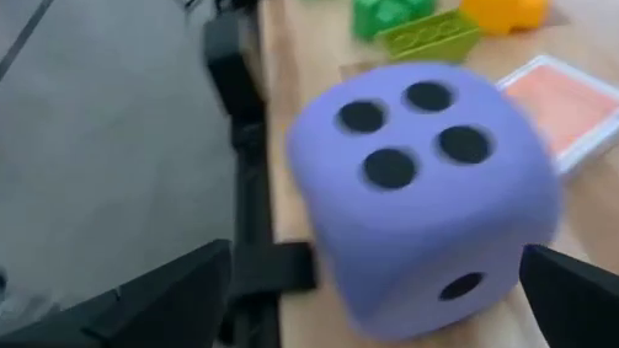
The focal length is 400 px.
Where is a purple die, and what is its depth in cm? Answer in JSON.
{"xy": [419, 155], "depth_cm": 12.2}
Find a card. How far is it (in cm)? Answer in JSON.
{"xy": [580, 110], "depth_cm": 21.3}
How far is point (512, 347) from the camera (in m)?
0.161
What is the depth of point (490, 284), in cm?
14.7
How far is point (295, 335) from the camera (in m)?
0.174
